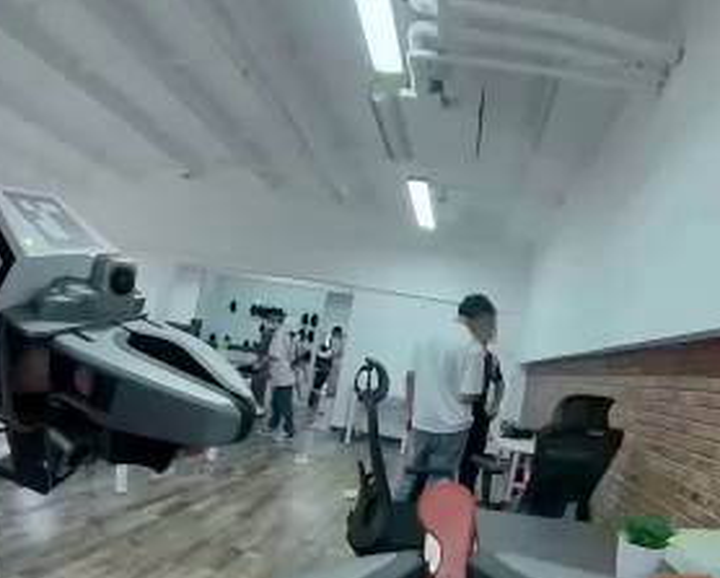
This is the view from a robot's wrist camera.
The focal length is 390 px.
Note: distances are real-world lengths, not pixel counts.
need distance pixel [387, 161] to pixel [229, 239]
247.7 cm

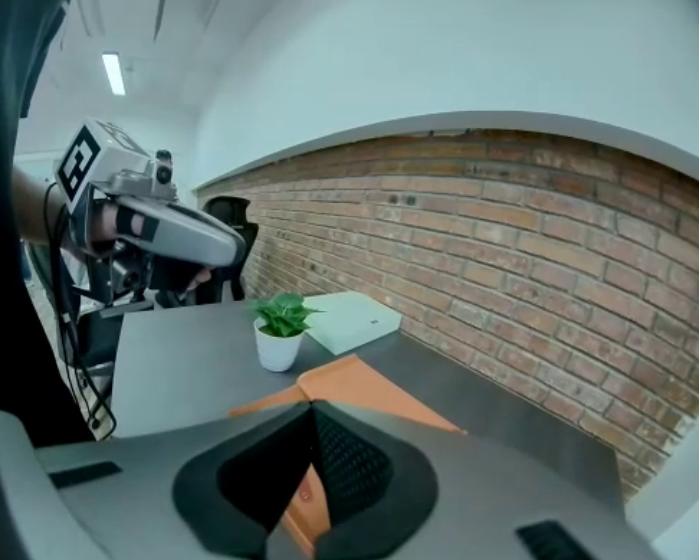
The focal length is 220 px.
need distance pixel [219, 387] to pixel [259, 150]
142.4 cm

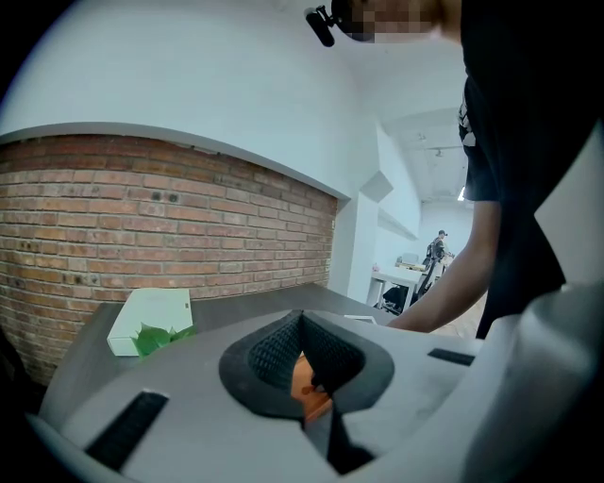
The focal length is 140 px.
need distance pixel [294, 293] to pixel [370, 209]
95.2 cm

